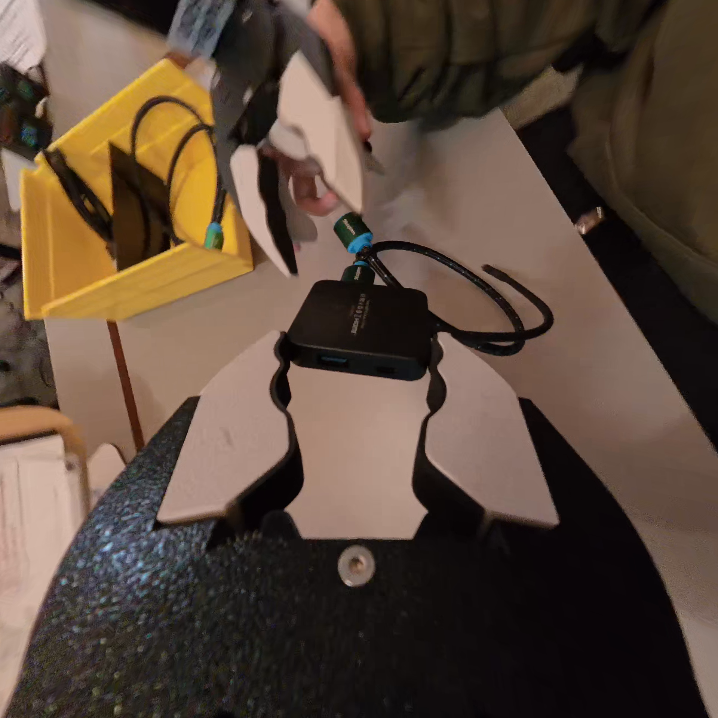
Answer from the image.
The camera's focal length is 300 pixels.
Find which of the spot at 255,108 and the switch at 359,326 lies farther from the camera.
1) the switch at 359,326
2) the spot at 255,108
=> 2
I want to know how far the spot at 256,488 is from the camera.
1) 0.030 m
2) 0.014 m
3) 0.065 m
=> 3
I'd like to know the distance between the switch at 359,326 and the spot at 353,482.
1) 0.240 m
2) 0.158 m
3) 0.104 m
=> 1
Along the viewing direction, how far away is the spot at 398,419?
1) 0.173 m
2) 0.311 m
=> 2
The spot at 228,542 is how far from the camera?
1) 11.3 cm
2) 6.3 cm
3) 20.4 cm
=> 2
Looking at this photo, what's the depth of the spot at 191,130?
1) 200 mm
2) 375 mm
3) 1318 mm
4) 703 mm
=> 2
